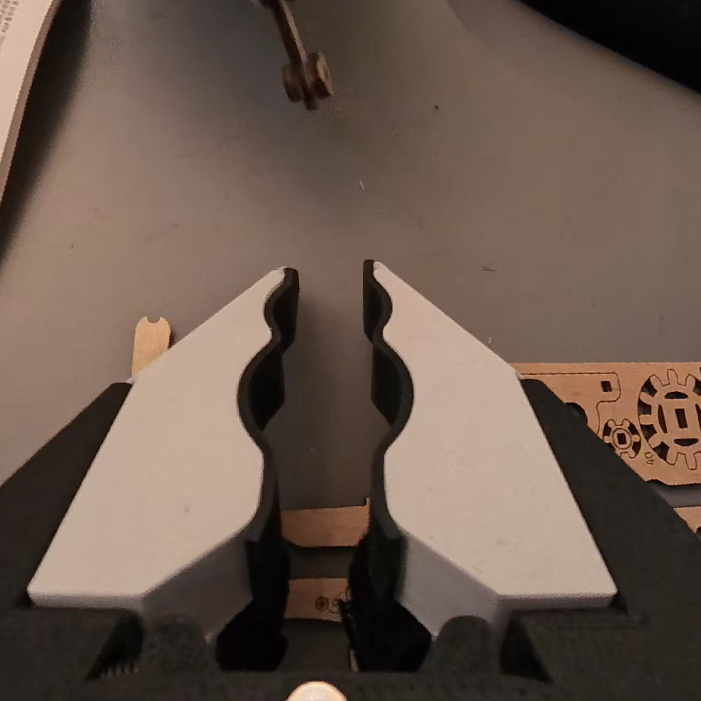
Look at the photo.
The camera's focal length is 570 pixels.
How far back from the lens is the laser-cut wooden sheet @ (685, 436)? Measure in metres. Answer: approximately 0.178 metres
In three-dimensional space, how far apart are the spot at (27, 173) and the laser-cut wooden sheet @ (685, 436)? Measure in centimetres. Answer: approximately 20.5 centimetres
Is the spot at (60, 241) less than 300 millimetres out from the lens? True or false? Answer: true
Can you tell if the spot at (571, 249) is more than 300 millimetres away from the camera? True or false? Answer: false
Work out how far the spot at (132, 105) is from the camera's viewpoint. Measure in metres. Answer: approximately 0.162 metres
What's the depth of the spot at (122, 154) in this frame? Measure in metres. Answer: approximately 0.158 metres
